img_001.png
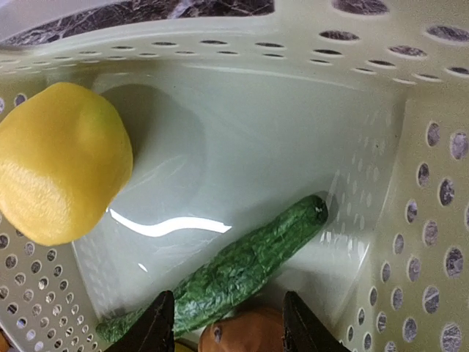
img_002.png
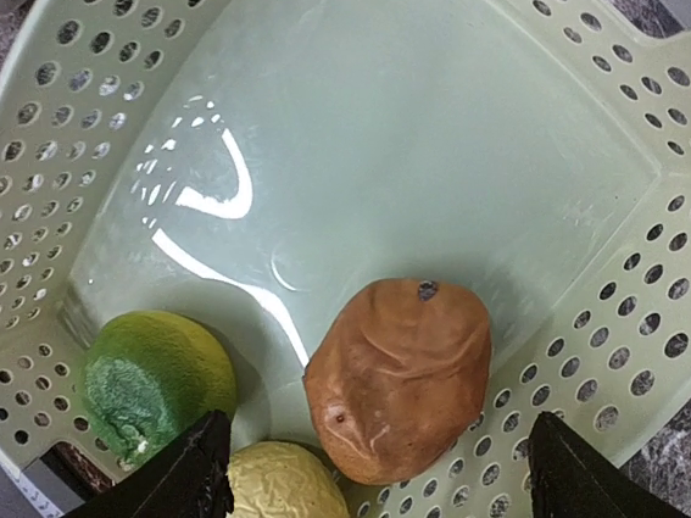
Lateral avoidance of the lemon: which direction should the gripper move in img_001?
Right.
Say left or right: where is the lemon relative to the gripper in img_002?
Left.
